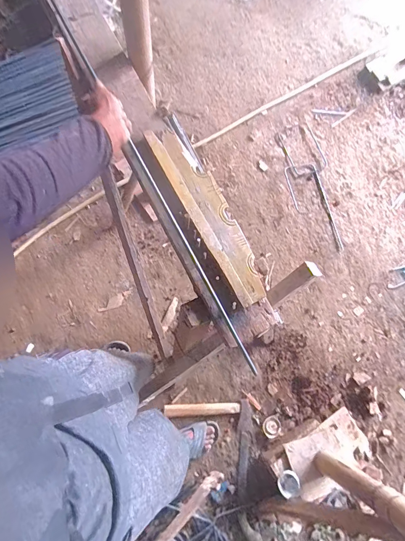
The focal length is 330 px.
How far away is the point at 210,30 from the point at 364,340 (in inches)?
72.00

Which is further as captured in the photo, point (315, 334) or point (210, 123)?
point (210, 123)

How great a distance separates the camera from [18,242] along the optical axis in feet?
5.195

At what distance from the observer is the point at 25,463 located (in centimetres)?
29.3

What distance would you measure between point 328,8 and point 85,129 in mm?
2176

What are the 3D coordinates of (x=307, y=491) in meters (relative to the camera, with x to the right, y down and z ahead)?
(0.389, 0.819, 1.224)

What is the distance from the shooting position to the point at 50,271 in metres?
1.562

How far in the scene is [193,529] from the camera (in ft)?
4.161

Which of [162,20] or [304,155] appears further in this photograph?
[162,20]

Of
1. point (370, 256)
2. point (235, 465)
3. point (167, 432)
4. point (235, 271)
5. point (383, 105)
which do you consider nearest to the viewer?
point (235, 271)

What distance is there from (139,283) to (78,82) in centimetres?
61.5

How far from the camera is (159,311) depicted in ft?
4.781

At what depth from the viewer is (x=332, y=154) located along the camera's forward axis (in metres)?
1.673

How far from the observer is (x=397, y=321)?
4.992 feet

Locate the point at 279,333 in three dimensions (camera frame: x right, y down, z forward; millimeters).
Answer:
(338, 277, 1446)

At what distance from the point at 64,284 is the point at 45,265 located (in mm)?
145

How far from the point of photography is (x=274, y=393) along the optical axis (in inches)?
55.02

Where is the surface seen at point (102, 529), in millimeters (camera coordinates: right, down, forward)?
(-118, 304, 387)

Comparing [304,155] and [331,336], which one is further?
[304,155]

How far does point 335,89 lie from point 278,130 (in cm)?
40.4

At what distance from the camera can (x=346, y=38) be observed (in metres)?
1.841

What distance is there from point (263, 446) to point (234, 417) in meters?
0.156

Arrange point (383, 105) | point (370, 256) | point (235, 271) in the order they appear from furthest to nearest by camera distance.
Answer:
point (383, 105)
point (370, 256)
point (235, 271)
